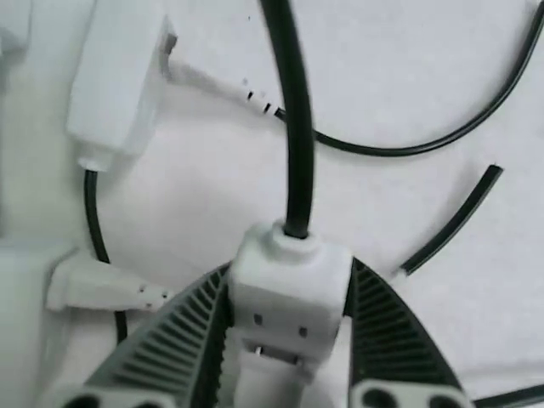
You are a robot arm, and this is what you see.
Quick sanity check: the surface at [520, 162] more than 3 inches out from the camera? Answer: Yes
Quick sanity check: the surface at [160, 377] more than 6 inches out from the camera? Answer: No
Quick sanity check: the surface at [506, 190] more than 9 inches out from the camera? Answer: No
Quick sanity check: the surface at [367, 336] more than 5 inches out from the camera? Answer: No
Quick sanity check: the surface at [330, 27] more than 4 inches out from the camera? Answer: Yes
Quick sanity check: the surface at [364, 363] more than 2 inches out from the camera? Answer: Yes
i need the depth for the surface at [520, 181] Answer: The surface at [520, 181] sits about 6.8 inches away.
